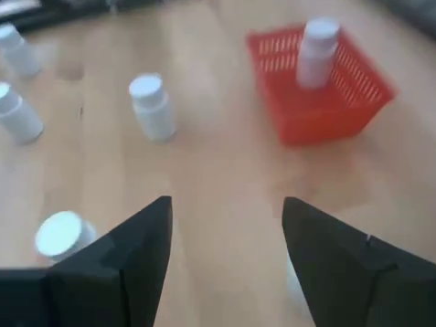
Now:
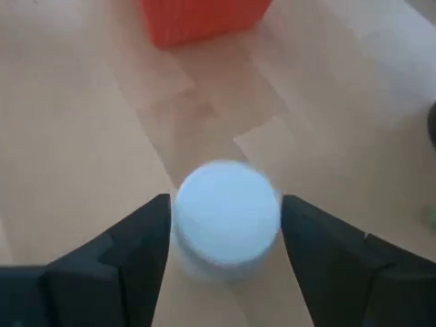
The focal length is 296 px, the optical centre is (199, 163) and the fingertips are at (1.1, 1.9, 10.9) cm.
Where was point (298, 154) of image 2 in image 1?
[383, 231]
